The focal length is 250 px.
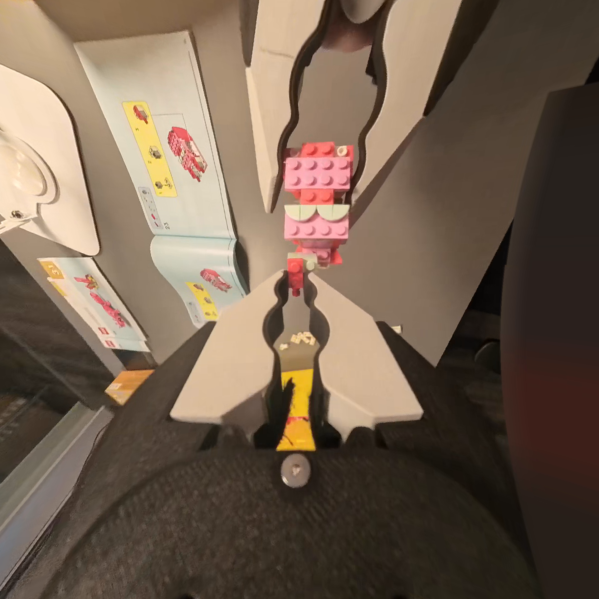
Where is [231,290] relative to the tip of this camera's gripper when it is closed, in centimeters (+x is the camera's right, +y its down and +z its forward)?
(-10.5, 0.2, 23.3)

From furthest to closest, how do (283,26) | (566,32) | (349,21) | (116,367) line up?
1. (116,367)
2. (566,32)
3. (349,21)
4. (283,26)

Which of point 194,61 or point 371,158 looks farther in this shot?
point 194,61

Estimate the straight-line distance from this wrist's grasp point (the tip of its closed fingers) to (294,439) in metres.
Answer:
0.337

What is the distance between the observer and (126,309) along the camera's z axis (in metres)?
0.481

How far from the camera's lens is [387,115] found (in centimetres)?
11.1

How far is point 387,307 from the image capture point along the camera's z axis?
36.0cm

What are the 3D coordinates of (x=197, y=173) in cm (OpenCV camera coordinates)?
(-12.0, -14.7, 29.4)

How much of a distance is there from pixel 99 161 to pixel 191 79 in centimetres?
16.6

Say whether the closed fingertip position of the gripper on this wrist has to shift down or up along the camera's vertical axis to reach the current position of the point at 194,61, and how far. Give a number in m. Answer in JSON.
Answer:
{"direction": "up", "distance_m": 0.202}

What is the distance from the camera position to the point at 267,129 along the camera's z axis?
0.118m

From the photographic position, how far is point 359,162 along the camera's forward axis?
130mm

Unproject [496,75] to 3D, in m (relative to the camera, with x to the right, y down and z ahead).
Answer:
(0.155, -0.177, 0.198)

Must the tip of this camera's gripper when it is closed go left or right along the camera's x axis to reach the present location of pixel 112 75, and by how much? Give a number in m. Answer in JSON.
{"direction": "left", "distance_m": 0.186}

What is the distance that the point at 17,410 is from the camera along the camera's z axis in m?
2.690

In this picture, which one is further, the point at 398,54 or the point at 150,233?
the point at 150,233

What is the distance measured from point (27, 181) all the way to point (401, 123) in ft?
1.548

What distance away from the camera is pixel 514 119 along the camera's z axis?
0.212m

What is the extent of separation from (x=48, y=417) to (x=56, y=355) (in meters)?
1.266

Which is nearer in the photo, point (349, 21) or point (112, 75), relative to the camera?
point (349, 21)

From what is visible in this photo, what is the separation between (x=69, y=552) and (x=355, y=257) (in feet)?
1.032

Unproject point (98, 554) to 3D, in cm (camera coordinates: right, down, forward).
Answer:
(-3.2, 4.1, 4.0)

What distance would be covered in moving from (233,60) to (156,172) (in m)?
0.149

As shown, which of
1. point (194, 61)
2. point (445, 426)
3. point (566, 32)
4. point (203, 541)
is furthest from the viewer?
point (194, 61)

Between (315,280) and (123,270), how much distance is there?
43.0cm

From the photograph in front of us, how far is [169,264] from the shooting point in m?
0.359

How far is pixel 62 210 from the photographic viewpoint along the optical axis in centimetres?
36.4
